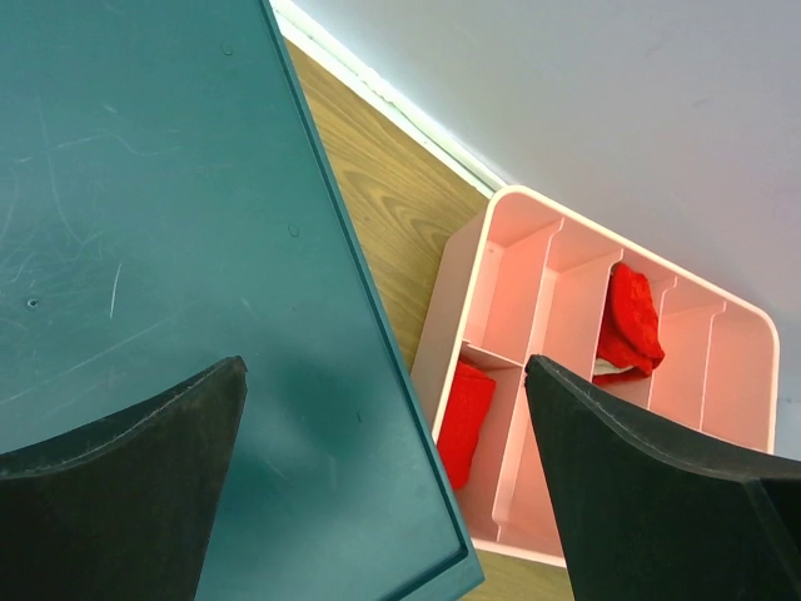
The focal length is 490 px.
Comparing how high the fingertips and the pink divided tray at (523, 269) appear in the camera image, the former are lower.
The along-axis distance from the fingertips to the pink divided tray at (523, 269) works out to 18.6 cm.
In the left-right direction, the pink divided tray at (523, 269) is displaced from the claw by 10.1 cm to the right.
